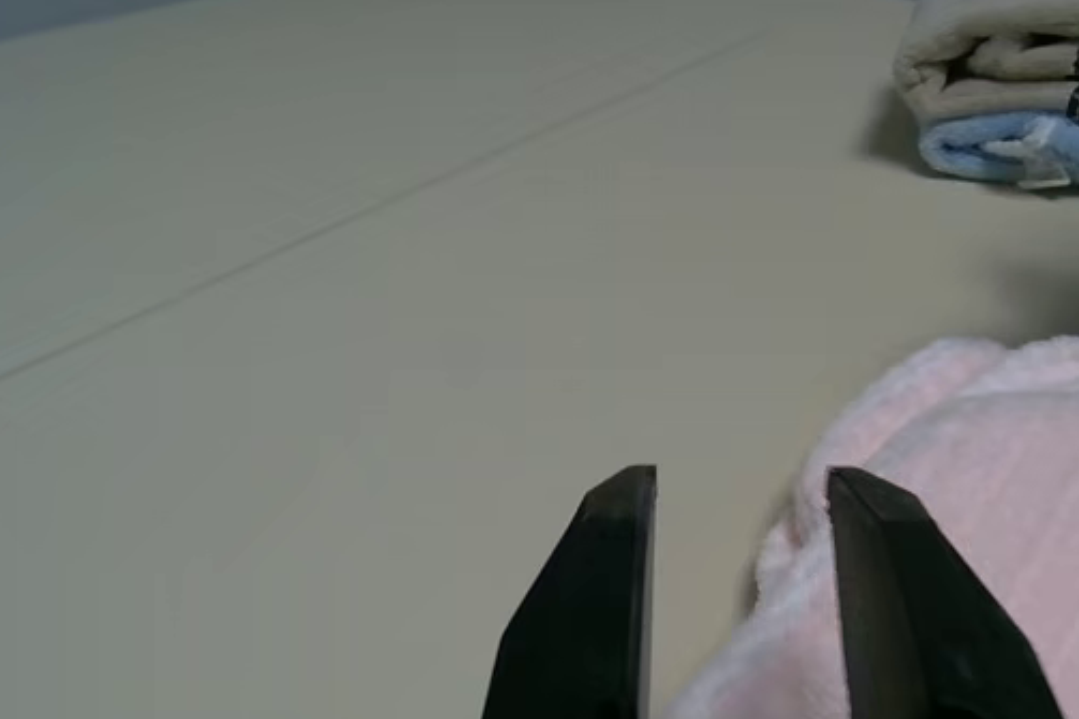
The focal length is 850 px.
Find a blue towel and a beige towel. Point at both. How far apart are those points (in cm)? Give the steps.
Blue towel: at (1028, 149), depth ~ 39.4 cm
Beige towel: at (1009, 31), depth ~ 39.2 cm
Offset in the image plane ~ 5.6 cm
Depth offset = 39.4 - 39.2 = 0.2 cm
Total distance = sqrt(offset in the image plane**2 + depth offset**2) = sqrt(5.6**2 + 0.2**2) = 5.6 cm
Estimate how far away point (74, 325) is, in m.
0.345
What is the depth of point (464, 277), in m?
0.364
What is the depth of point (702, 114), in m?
0.512
